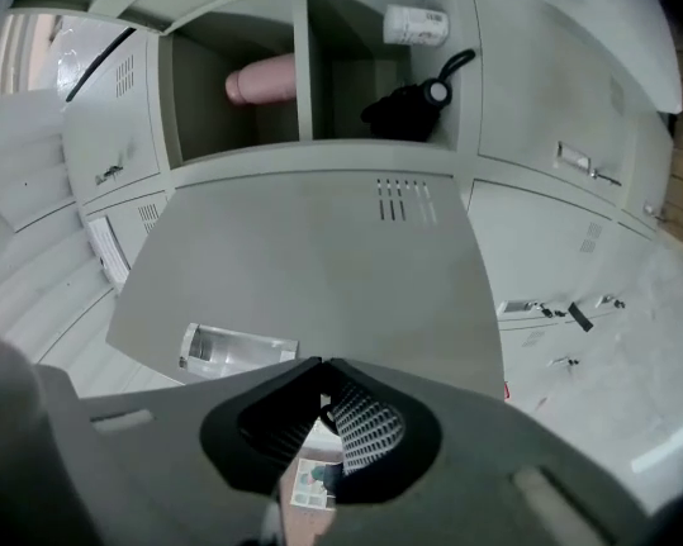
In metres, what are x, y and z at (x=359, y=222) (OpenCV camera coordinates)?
(0.017, -0.047, 0.175)

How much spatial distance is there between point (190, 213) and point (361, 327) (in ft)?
0.78

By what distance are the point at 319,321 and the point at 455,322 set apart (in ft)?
0.35

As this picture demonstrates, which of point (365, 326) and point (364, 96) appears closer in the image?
point (365, 326)

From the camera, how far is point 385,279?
0.15 m

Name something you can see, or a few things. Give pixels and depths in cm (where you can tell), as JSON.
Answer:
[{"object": "door panel", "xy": [321, 264], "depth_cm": 15.6}, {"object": "recessed handle", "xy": [232, 350]}]

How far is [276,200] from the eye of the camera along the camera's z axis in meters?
0.19

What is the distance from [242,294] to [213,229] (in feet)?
0.30

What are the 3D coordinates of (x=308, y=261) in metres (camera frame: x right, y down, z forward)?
(-0.027, -0.010, 0.157)

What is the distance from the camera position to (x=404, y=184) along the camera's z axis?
204 mm

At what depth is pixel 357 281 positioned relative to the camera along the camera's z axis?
0.493 ft

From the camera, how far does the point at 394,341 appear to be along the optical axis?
0.13 m

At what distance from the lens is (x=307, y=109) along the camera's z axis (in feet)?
0.70

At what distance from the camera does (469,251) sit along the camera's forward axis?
16.1cm

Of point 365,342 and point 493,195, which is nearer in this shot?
point 365,342

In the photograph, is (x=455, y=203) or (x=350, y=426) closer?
(x=350, y=426)

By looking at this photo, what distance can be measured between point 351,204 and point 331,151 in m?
0.08

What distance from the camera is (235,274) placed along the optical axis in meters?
0.15
